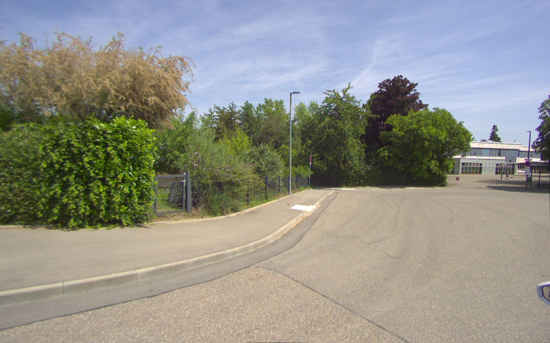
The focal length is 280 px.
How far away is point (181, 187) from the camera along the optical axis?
912 cm

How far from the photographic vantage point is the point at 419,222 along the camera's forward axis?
869cm

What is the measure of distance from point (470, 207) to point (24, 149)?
15.5 metres

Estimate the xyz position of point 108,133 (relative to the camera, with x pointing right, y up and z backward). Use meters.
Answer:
(-3.61, 0.83, -6.03)

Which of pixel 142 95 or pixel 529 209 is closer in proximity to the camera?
pixel 142 95

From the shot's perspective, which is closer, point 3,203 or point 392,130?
point 3,203

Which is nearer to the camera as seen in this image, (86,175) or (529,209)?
(86,175)

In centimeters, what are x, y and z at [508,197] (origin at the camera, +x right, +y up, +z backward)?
(1487, -150, -1814)

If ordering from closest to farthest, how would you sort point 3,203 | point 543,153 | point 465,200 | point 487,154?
point 3,203
point 465,200
point 543,153
point 487,154

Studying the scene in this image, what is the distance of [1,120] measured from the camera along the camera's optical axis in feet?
22.2

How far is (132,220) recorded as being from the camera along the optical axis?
6456 mm

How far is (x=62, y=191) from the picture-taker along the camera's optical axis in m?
5.65

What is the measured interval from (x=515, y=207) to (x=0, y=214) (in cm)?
1763

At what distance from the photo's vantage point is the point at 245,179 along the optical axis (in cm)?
1046

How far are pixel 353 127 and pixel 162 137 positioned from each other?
2618cm

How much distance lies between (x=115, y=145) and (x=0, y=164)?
1924 millimetres

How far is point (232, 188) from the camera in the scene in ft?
31.6

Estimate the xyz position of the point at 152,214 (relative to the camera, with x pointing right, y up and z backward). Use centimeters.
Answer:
(-285, -91, -644)

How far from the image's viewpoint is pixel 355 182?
34135 mm

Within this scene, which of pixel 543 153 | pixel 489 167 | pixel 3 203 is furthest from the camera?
pixel 489 167

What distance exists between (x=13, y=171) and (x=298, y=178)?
68.2 ft

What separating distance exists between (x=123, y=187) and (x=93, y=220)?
36.0 inches

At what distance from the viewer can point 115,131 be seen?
19.7 feet
